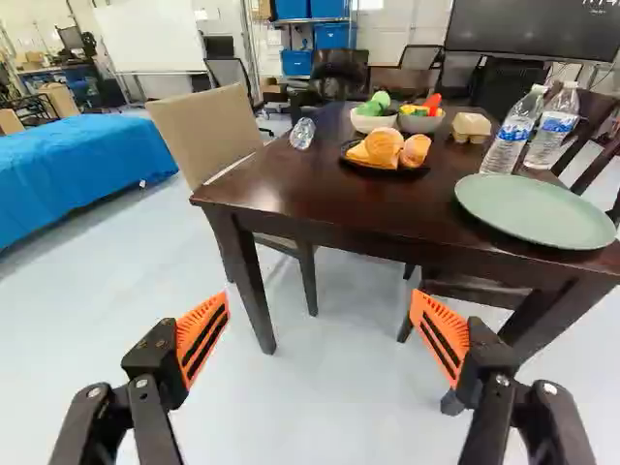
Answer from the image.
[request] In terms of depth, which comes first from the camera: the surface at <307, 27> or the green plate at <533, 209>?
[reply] Of the surface at <307, 27> and the green plate at <533, 209>, the one in front from the camera's view is the green plate at <533, 209>.
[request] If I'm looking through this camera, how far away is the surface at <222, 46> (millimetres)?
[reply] The estimated depth of the surface at <222, 46> from the camera is 3636 millimetres.
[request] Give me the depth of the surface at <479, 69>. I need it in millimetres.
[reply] The distance from the camera to the surface at <479, 69> is 2775 millimetres.
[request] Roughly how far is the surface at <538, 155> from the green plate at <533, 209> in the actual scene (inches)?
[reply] The Euclidean distance from the surface at <538, 155> to the green plate at <533, 209> measures 10.0 inches.
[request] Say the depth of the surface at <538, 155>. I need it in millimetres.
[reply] The surface at <538, 155> has a depth from the camera of 559 millimetres.
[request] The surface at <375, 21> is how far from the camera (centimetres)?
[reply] In this image, the depth of the surface at <375, 21> is roughly 314.0 centimetres.
